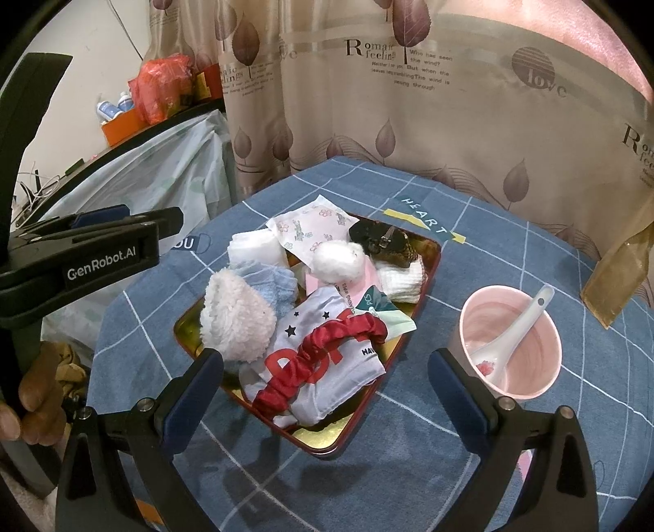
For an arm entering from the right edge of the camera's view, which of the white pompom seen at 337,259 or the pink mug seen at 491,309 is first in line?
the pink mug
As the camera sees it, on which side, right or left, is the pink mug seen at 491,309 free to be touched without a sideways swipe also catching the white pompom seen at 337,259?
right
